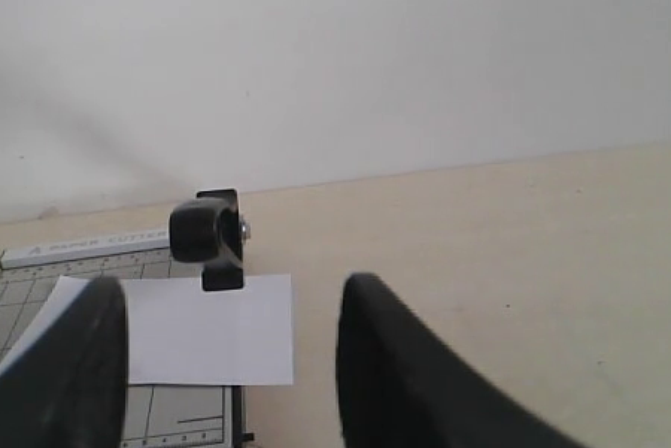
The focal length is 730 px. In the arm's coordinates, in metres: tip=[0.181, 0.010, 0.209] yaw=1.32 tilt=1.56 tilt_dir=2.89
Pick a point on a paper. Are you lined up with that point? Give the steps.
Paper: at (194, 336)
Going straight down, the gripper lands: below the image
Error right in the image ≈ -0.049 m
Error up in the image ≈ 0.277 m
Image right, in the arm's axes = (cos(yaw), sin(yaw)) = (cos(1.32), sin(1.32)) = (0.248, 0.969)
Image up, in the arm's axes = (-sin(yaw), cos(yaw)) = (-0.969, 0.248)
Move = error right × image right + error up × image up = -0.049 × (0.248, 0.969) + 0.277 × (-0.969, 0.248) = (-0.281, 0.021) m
Goal = tip + move = (0.181, 0.010) + (-0.281, 0.021) = (-0.100, 0.031) m
Distance to move = √((-0.281)² + 0.021²) = 0.282 m
Lined up (within 0.02 m)? 0.282 ≥ 0.02, so no
